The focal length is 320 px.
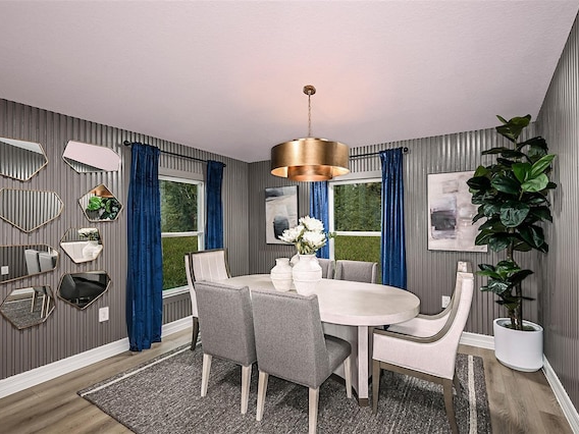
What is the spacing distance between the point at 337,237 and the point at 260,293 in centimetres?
286

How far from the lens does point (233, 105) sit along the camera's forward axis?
2897 mm

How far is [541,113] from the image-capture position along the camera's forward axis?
2.91 meters

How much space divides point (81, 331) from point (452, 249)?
4.13 meters

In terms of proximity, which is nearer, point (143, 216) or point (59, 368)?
point (59, 368)

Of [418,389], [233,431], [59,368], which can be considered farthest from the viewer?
[59,368]

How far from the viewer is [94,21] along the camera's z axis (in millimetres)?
1727

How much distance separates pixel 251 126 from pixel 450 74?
2042mm

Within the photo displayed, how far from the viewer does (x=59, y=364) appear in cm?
305

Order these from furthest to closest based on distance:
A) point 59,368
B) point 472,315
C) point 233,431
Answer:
point 472,315 → point 59,368 → point 233,431

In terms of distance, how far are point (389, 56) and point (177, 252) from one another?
3717mm

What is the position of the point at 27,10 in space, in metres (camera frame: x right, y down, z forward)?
(-1.33, -1.05, 1.65)

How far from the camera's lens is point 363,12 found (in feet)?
5.26

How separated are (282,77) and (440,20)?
108cm

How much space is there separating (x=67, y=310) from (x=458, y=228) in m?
4.26

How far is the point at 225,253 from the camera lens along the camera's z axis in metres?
4.04

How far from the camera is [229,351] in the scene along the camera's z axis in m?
2.32

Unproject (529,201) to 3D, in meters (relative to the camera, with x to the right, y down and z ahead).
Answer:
(1.99, -0.13, 2.54)

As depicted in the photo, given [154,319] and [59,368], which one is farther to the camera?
[154,319]

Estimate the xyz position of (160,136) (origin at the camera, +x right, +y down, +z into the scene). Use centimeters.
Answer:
(-156, -99, 389)

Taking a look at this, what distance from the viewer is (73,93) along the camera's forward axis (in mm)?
2634

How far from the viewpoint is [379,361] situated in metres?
2.21

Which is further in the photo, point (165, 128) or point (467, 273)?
point (165, 128)
